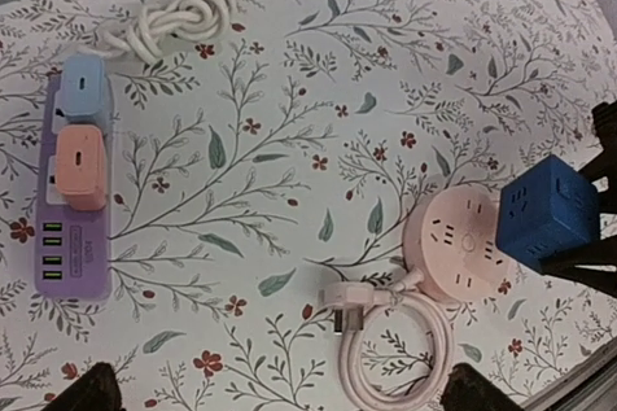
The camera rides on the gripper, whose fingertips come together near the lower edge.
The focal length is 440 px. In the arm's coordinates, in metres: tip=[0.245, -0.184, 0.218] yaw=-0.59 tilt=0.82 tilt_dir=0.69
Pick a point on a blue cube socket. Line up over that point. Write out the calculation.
Blue cube socket: at (547, 214)
Spot straight below the gripper: (191, 340)
Offset right in the picture ≈ 0.214 m
Offset up in the picture ≈ 0.074 m
Picture right, in the arm's axes = (cos(yaw), sin(yaw)) = (cos(-0.59), sin(-0.59)) = (0.831, -0.556)
Picture up, in the arm's axes = (-sin(yaw), cos(yaw)) = (0.556, 0.831)
Move = offset right × picture right + offset up × picture up = 0.214 × (0.831, -0.556) + 0.074 × (0.556, 0.831) = (0.219, -0.057) m
New position = tip + move = (0.245, -0.184) + (0.219, -0.057) = (0.464, -0.241) m
Length of the move = √(0.219² + (-0.057)²) = 0.226 m
Lined up before moving (within 0.02 m)? 0.226 ≥ 0.02, so no
